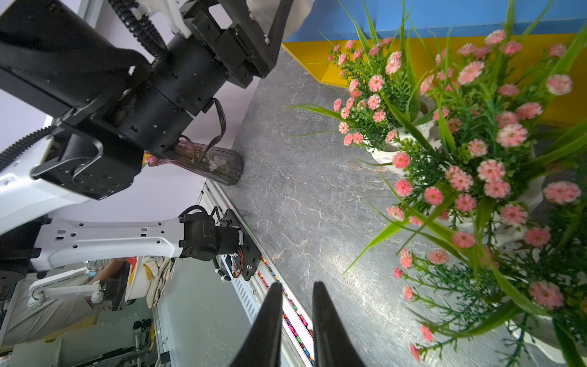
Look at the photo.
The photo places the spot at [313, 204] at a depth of 395 millimetres.
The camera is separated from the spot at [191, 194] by 743 millimetres.
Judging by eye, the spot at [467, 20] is 155 millimetres from the camera.
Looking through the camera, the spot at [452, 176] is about 129 millimetres away.
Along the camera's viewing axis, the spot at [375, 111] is 180 millimetres out.
